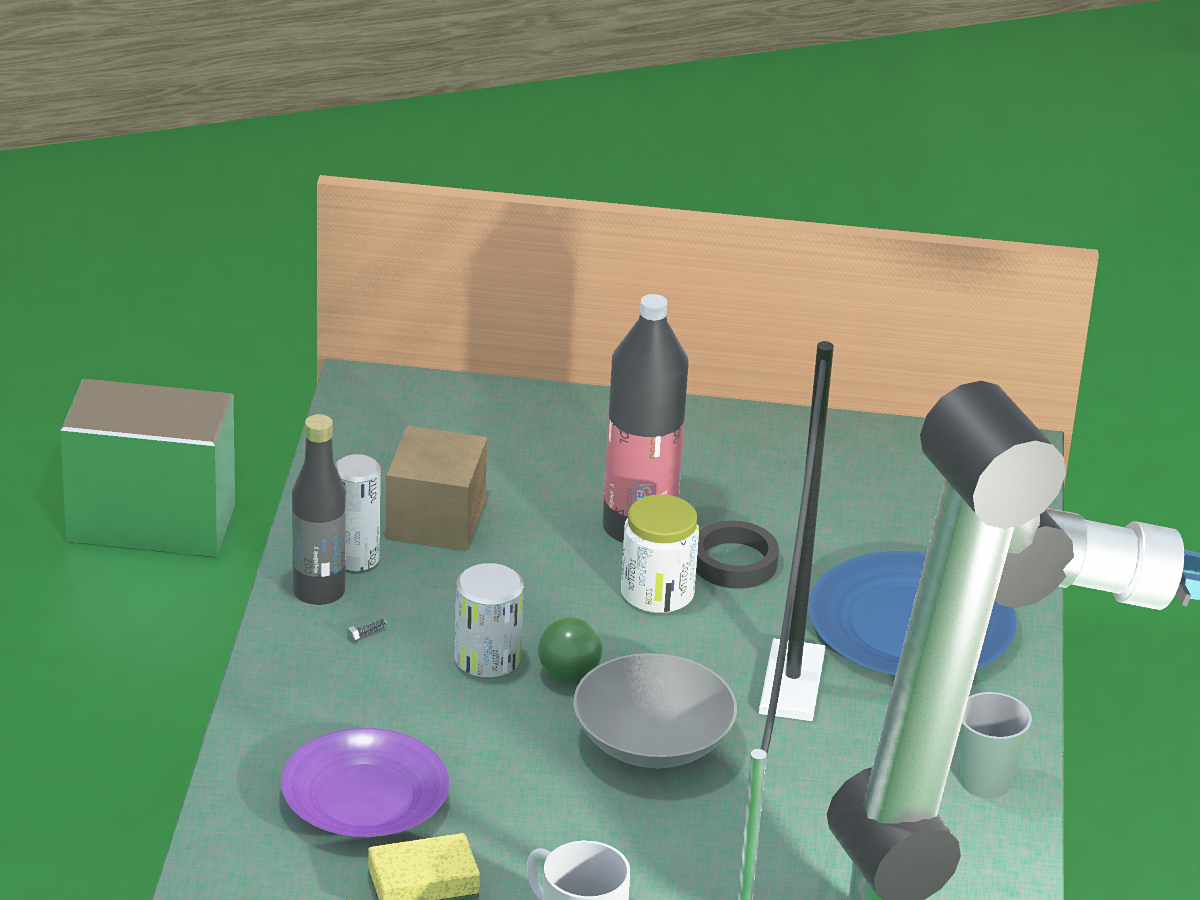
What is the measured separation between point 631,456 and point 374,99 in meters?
2.331

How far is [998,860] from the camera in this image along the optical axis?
3649 mm

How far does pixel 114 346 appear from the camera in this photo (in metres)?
5.527

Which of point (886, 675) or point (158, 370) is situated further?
point (158, 370)

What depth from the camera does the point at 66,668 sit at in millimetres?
4855

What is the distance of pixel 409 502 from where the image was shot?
402.7 centimetres

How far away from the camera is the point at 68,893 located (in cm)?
447.9

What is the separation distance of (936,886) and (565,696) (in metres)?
0.586

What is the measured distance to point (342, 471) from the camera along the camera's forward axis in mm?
3940

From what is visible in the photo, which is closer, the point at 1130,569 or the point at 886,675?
the point at 1130,569

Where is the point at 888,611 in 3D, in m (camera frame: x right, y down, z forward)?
(0.330, 0.185, 3.988)

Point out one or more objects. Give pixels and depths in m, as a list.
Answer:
- sponge (424, 870): 3.545 m
- bottle (318, 519): 3.887 m

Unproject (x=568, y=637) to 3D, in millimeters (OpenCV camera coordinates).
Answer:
(-35, 205, 3819)

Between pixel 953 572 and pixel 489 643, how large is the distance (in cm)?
76.2

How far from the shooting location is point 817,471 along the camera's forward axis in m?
3.701

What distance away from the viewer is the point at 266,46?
607.3cm

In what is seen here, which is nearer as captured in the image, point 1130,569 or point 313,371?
point 1130,569

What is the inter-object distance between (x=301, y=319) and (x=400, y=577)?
1670 mm
